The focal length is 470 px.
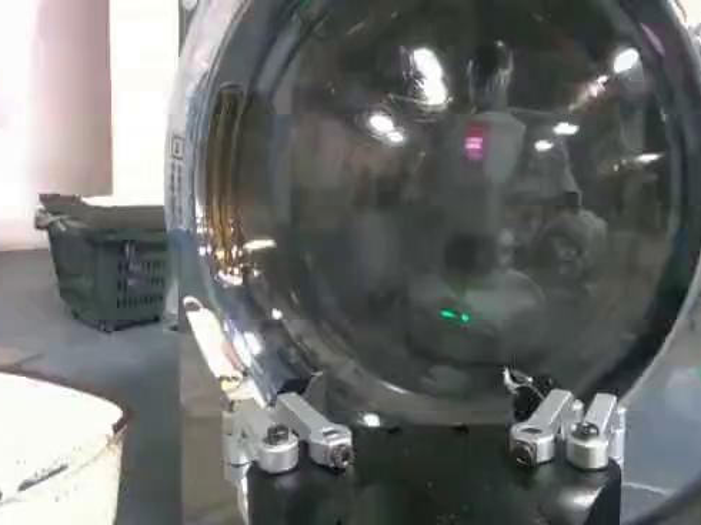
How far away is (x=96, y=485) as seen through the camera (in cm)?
62.2

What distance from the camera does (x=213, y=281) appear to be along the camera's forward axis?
1.664ft

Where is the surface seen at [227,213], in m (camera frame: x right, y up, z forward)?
(-0.128, 0.052, 0.515)

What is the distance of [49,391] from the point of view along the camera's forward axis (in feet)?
2.413

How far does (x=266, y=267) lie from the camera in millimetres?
534

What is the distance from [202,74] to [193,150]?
0.071 metres

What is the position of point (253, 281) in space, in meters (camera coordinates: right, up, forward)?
(-0.104, -0.021, 0.527)

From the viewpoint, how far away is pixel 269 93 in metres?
0.485

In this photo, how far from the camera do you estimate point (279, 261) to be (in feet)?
1.764

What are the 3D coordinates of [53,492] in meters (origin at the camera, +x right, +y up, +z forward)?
(-0.342, -0.267, 0.573)

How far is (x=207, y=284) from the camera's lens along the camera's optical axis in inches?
19.89

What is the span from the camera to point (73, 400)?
2.359 ft

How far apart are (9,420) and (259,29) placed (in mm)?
633

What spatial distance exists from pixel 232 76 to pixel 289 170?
10.6 cm

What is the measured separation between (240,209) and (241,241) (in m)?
0.035

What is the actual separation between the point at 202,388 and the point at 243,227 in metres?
0.209

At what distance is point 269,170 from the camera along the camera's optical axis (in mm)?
517

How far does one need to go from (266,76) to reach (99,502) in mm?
566
